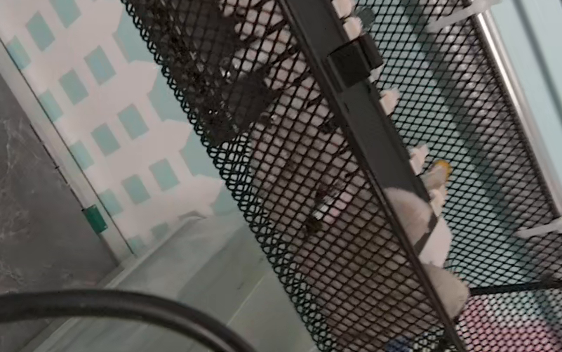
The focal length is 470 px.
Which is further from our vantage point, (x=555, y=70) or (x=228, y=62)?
(x=555, y=70)

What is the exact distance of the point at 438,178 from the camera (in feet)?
0.970

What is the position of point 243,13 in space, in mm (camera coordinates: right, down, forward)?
(-16, -66, 207)

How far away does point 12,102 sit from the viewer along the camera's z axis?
0.491m

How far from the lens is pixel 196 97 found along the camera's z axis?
0.215 m

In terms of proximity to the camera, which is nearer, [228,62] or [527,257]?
[228,62]

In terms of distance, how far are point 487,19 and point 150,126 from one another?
12.98 inches

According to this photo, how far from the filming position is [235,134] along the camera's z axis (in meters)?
0.213

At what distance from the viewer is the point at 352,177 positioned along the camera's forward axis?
187 mm

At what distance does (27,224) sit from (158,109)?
0.166 metres

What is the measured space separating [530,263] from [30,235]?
441 millimetres

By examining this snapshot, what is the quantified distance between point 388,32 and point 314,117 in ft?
0.447

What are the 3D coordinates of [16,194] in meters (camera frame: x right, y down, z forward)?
(-0.260, 0.017, 0.467)

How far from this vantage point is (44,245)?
1.553ft

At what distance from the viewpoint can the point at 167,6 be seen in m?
0.202

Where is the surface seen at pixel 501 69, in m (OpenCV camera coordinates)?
(0.129, -0.058, 0.275)

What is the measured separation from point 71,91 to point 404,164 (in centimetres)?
39.1

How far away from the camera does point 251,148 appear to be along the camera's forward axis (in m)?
0.211

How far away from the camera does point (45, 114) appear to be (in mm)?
529

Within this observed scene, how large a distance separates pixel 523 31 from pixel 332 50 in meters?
0.148
